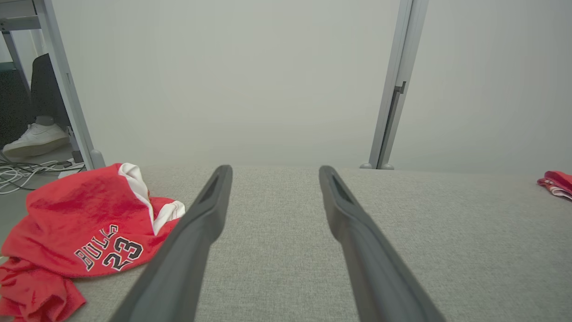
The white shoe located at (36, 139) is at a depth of 1149 millimetres.
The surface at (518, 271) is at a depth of 230 millimetres.
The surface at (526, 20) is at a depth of 543 millimetres.
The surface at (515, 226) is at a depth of 294 millimetres.
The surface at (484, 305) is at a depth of 200 millimetres.
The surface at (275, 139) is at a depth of 732 millimetres.
